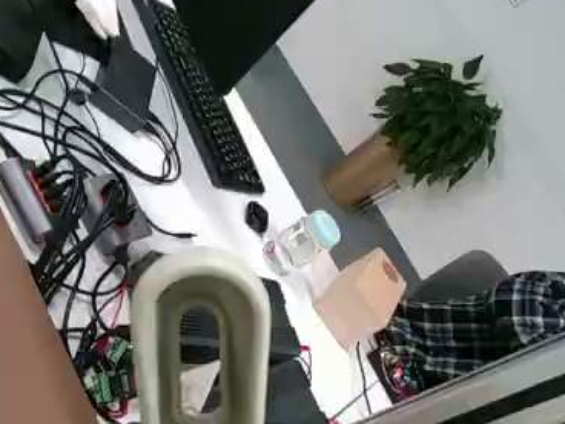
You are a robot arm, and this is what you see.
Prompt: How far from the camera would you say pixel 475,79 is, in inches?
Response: 126.3 in

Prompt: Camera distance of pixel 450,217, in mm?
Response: 3346 mm

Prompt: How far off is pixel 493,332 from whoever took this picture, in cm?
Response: 180.3 cm

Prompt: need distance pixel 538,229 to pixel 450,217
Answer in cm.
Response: 44.2 cm

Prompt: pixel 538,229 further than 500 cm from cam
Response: no

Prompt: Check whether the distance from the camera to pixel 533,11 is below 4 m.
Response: yes

